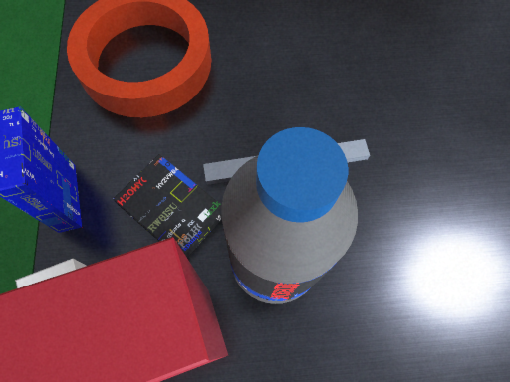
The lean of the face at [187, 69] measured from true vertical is 89°.
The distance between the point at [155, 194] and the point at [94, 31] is 0.142 m.
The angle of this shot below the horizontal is 68°.
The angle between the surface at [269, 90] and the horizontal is 0°.
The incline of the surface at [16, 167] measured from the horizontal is 1°.
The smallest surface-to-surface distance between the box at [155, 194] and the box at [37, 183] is 0.024 m.
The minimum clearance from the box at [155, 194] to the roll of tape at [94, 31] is 0.038 m.
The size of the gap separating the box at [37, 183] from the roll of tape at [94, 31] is 0.049 m.
